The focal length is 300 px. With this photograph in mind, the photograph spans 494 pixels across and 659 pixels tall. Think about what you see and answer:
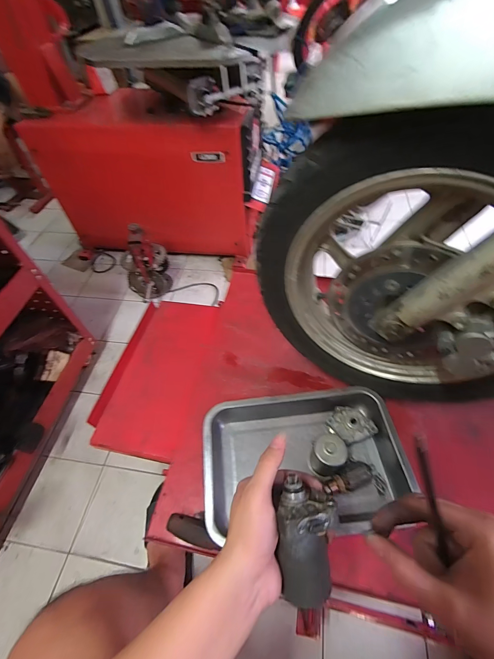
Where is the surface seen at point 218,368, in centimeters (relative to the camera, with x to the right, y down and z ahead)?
(-6.0, 8.2, 63.7)

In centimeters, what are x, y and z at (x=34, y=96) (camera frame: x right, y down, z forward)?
(-71.6, -78.4, 101.9)

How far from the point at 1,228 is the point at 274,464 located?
2.529 ft

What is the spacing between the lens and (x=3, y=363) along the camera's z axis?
0.870 meters

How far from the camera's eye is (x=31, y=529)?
758mm

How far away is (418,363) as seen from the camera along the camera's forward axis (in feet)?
1.589

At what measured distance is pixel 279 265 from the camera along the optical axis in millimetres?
460

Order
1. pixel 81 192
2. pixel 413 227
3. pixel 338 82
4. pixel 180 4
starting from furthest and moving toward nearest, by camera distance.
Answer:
pixel 81 192 > pixel 180 4 > pixel 413 227 > pixel 338 82

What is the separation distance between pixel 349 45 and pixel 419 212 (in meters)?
0.199

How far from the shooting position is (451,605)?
0.210 metres

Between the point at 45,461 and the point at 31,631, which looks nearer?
the point at 31,631

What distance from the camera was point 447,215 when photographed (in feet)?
1.366

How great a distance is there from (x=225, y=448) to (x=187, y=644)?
29.8cm

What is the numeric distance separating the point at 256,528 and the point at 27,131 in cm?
140.0

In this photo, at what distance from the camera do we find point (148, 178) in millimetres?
1223

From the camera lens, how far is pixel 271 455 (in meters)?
0.299

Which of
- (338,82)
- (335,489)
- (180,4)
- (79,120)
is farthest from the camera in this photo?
(79,120)

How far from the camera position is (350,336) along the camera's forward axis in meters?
0.463

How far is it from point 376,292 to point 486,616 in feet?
1.008

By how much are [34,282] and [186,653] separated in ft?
2.665

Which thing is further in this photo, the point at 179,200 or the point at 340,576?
the point at 179,200

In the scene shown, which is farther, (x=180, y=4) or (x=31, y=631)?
(x=180, y=4)

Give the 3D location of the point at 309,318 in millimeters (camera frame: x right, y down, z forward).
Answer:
(107, -19, 517)
